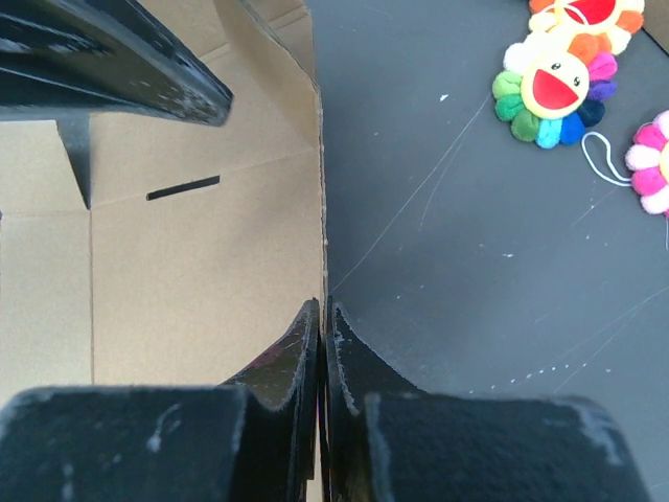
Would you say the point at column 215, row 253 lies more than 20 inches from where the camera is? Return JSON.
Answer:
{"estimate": false}
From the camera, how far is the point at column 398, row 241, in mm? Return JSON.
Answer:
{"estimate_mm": 266}
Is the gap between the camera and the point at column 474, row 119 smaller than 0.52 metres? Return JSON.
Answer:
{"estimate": true}
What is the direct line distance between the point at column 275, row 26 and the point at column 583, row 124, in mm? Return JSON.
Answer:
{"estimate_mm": 202}
